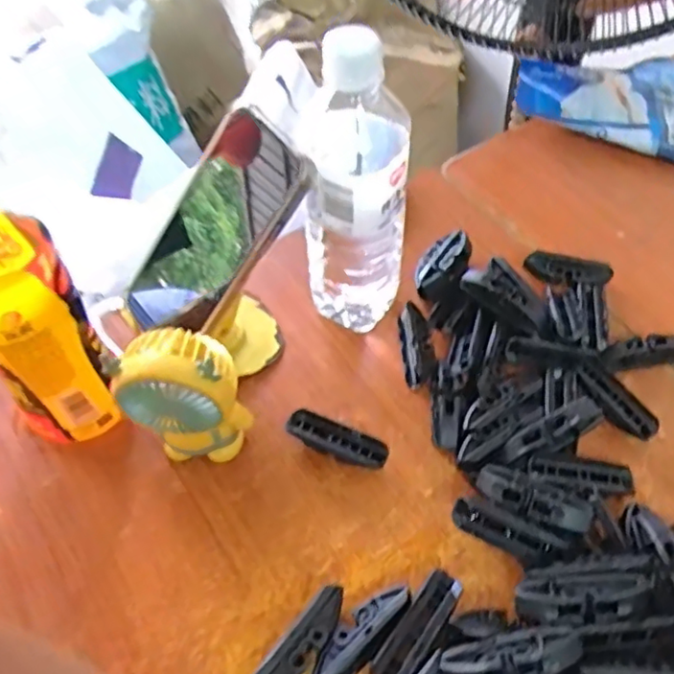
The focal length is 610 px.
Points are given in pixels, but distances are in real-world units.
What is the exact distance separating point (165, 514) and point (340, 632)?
139 millimetres

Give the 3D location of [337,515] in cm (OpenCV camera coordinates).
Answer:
(0.1, 11.6, 39.3)

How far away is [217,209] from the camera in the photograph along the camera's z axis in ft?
1.393

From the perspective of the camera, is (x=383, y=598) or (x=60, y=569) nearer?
(x=383, y=598)

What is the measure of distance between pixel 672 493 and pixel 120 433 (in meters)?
0.380

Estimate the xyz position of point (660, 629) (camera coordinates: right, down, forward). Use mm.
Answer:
(178, 162, 315)

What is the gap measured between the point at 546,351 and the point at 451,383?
78 mm

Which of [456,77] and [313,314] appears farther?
[456,77]

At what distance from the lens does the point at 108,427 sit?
0.438 metres

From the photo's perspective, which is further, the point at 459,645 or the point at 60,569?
the point at 60,569

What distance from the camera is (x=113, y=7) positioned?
970 millimetres

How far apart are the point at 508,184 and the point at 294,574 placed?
0.416 meters

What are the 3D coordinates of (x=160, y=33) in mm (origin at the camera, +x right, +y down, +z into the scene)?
(-288, -501, 1069)

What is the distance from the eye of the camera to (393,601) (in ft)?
1.116

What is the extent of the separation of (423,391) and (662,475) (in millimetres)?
175

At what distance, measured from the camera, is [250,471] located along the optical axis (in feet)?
1.369

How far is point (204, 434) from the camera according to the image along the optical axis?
38.9cm

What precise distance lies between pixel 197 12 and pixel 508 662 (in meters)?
1.103

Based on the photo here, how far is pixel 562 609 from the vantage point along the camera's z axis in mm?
310

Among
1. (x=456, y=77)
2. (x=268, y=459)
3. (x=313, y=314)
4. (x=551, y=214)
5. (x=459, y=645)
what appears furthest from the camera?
(x=456, y=77)

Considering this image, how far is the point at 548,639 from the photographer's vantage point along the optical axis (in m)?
0.301

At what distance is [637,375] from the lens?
1.450ft

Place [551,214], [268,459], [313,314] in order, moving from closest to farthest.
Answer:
1. [268,459]
2. [313,314]
3. [551,214]
